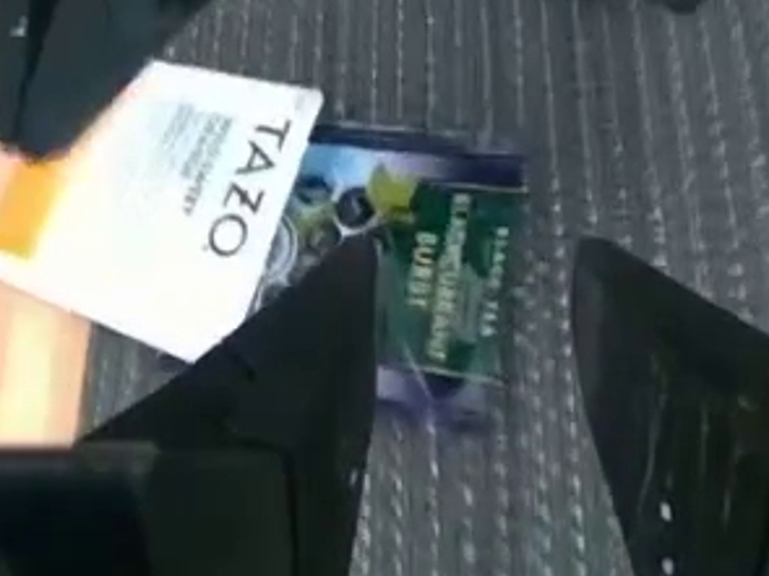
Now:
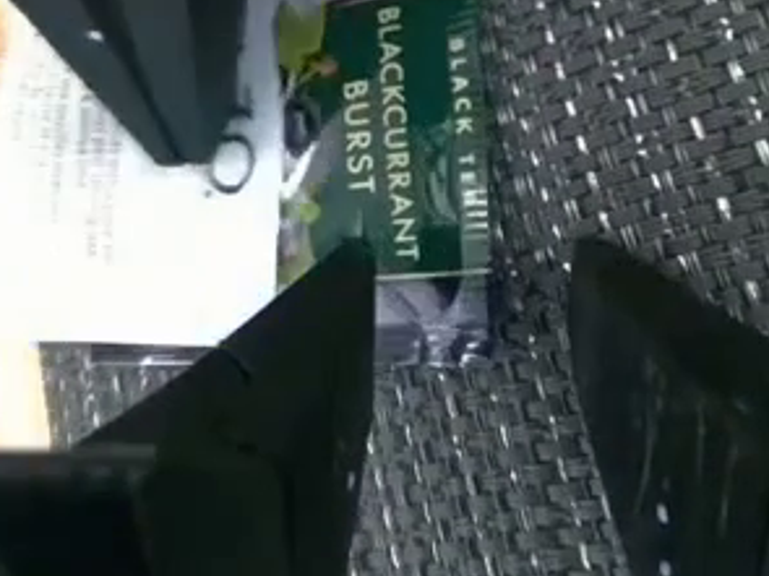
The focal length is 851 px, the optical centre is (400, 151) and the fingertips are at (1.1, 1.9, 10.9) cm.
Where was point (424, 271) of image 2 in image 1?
[444, 368]
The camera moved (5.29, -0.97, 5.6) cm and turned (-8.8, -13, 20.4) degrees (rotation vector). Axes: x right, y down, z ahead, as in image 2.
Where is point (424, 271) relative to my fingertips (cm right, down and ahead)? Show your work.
Same point in image 1: (444, 368)
Lens distortion: small
Without the rotation = (444, 368) rotated by (8.8, 13, -20.4) degrees = (689, 178)
Parallax in x = 689 - 424 = 265 px
Pixels from centre = 689 - 400 = 289 px
Depth = (focal length * move right - pixels from centre * move ahead) / parallax = (851 * 5.29 - 289 * 5.6) / 265 = (4501.79 - 1618.4) / 265 = 2883.39 / 265 = 10.9 cm
Right of the camera = (x - centre x) * depth / focal length = (424 - 400) * 10.9 / 851 = 0.3 cm
Down from the camera = (y - centre y) * depth / focal length = (271 - 151) * 10.9 / 851 = 1.5 cm
From the fingertips = (right, down, depth) - fingertips = (0.3, 1.5, 10.9) - (1.1, 1.9, 10.9) = (-0.8, -0.4, 0.0) cm
If I closed now, would that point be between the fingertips? yes
